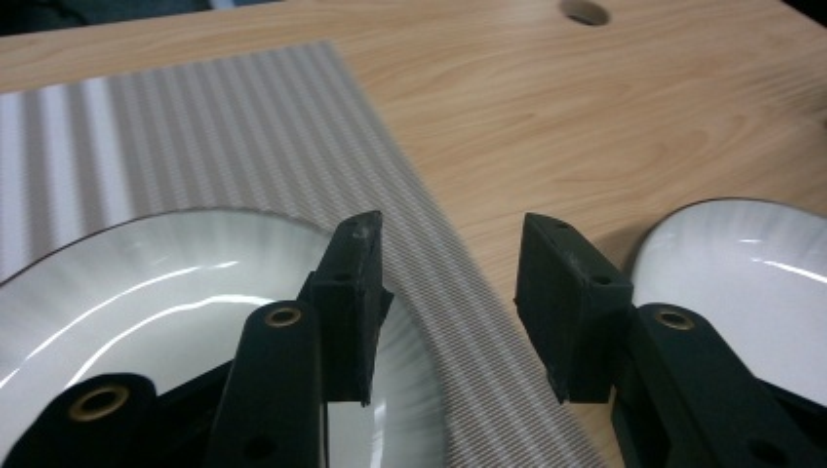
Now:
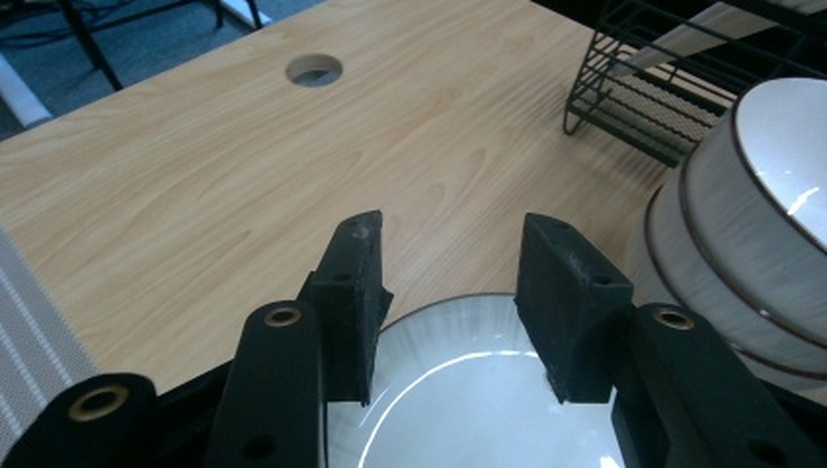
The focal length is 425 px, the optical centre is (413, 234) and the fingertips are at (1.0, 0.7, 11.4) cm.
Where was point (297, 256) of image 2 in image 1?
[574, 146]
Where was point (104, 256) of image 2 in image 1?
[414, 95]
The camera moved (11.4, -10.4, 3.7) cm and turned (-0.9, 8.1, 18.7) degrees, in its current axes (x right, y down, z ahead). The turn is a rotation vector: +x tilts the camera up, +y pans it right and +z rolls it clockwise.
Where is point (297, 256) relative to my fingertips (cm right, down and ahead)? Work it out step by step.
Same point in image 1: (574, 146)
Lens distortion: small
Without the rotation = (574, 146) rotated by (0.9, -8.1, -18.7) degrees = (474, 106)
Parallax in x = 474 - 297 = 177 px
Pixels from centre = 474 - 413 = 61 px
Depth = (focal length * move right - pixels from centre * move ahead) / parallax = (425 * 11.4 - 61 * 3.7) / 177 = (4845 - 225.7) / 177 = 4619.3 / 177 = 26.1 cm
Right of the camera = (x - centre x) * depth / focal length = (297 - 413) * 26.1 / 425 = -7.1 cm
Down from the camera = (y - centre y) * depth / focal length = (256 - 234) * 26.1 / 425 = 1.4 cm
From the fingertips = (right, down, depth) - fingertips = (-7.1, 1.4, 26.1) - (1.0, 0.7, 11.4) = (-8.1, 0.7, 14.7) cm
Is that point where the fingertips would close? no
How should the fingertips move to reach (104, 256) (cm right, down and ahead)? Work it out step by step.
Same point in image 1: (414, 95)
Lens distortion: small
Without the rotation = (414, 95) rotated by (0.9, -8.1, -18.7) degrees = (307, 102)
Parallax in x = 307 - 104 = 203 px
Pixels from centre = 307 - 413 = -106 px
Depth = (focal length * move right - pixels from centre * move ahead) / parallax = (425 * 11.4 - (-106) * 3.7) / 203 = (4845 - (-392.2)) / 203 = 5237.2 / 203 = 25.8 cm
Right of the camera: about -19.0 cm
Down from the camera: about 1.3 cm
From the fingertips = (right, down, depth) - fingertips = (-19.0, 1.3, 25.8) - (1.0, 0.7, 11.4) = (-20.0, 0.6, 14.4) cm
Is that point where the fingertips would close? no
